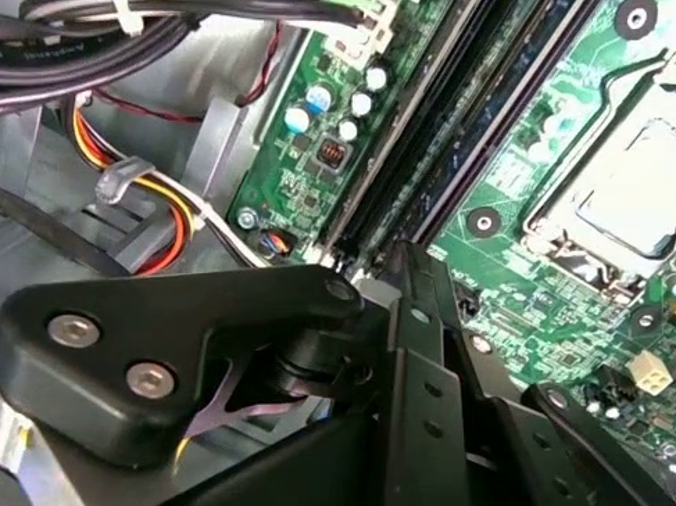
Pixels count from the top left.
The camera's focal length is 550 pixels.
How far away does the processor socket at pixel x=657, y=164 sit from the point where this was shot?

Depth: 17.3 centimetres.

Give me the width of the white connector at pixel x=650, y=373, please.

Approximately 1.3 centimetres.

Taking depth into account, what's the distance between the white connector at pixel x=650, y=373 and the processor socket at pixel x=657, y=164?

8.0 centimetres

